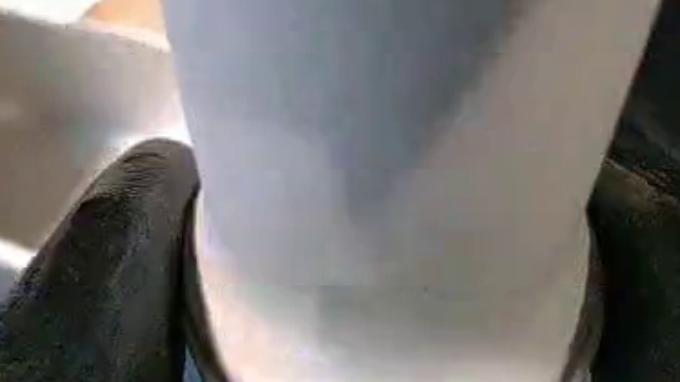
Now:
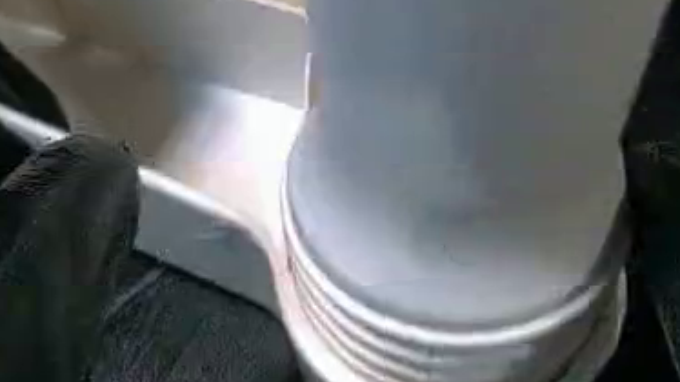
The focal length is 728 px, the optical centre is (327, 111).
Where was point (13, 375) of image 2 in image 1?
on the gripper
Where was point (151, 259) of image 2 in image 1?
hidden
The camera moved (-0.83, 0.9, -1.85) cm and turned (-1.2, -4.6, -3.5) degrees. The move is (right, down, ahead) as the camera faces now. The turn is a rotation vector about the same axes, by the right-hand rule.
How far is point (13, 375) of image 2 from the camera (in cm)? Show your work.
Match in image 1: it moves with the camera, so can't triangulate
Depth by eye ~ 6.0 cm
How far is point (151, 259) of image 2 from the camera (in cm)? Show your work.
Match in image 1: hidden, so can't triangulate
Depth by eye ~ 17.1 cm
